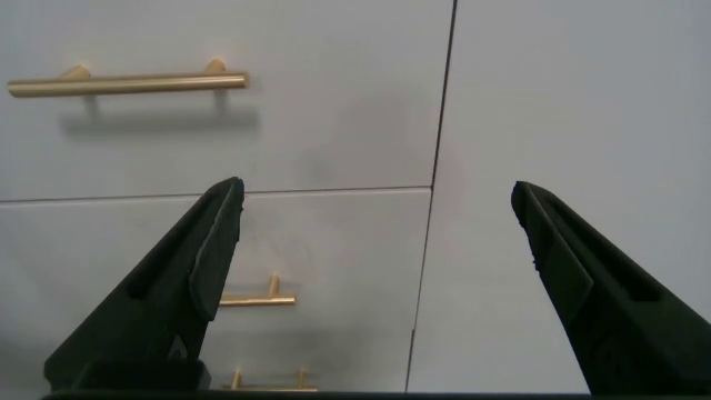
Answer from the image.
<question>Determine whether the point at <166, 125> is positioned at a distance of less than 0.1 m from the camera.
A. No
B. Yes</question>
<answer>A</answer>
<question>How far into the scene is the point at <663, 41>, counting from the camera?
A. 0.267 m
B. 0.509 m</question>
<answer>A</answer>
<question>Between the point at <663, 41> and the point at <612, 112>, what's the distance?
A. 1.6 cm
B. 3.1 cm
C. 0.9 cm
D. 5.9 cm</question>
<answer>D</answer>
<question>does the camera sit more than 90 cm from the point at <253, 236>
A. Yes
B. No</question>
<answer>B</answer>
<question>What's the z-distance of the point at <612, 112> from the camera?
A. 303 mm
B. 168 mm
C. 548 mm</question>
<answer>A</answer>
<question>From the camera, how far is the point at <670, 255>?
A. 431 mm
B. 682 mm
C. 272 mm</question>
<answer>A</answer>
